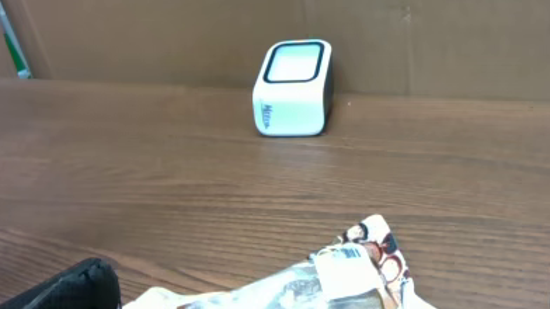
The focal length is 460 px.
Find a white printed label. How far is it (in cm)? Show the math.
Location: (347, 271)
Opposite edges: (320, 279), (372, 262)
Size in pixels = sqrt((372 - 320)^2 + (279 - 262)^2) = 55 px
Real size ≈ 3.7 cm
Depth = focal length * real size / size in pixels = 460 * 3.7 / 55 = 30.9 cm
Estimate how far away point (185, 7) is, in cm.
74.3
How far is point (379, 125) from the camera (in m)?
0.573
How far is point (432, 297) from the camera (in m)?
0.320
